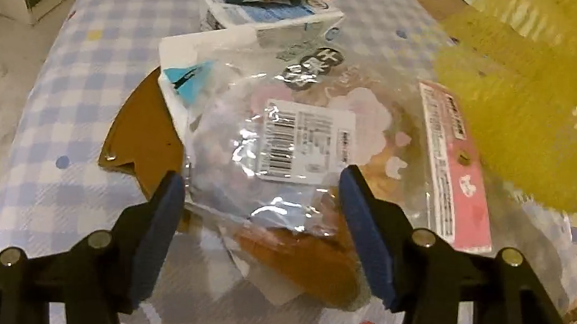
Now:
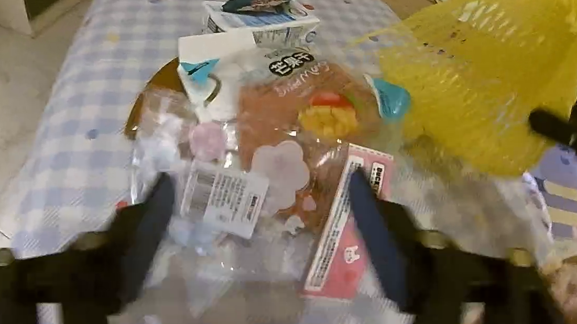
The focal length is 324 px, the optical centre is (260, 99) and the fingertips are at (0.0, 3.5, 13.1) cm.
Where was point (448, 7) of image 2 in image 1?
[500, 1]
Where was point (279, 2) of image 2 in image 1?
out of view
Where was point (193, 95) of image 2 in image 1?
[177, 115]
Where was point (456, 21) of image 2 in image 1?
[512, 19]
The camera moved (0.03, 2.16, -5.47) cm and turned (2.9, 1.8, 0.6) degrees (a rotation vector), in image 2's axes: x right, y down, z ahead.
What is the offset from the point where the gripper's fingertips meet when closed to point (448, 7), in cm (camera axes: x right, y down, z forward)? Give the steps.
In image 1: (500, 1)
Lens distortion: too large to triangulate
Depth by eye ~ 19.4 cm
Right of the camera ~ 13.2 cm
Down from the camera ~ -6.5 cm
Offset = (right, down, depth) - fingertips = (13.2, -6.5, 19.4) - (0.0, 3.5, 13.1) = (13.2, -10.0, 6.3) cm
Between the fingers? no
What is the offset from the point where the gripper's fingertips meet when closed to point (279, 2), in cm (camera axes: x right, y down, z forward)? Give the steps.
In image 1: out of view, so can't triangulate
Depth by eye ~ 30.6 cm
Right of the camera ~ 1.8 cm
Down from the camera ~ -9.5 cm
Offset = (right, down, depth) - fingertips = (1.8, -9.5, 30.6) - (0.0, 3.5, 13.1) = (1.8, -13.0, 17.5) cm
Between the fingers? no
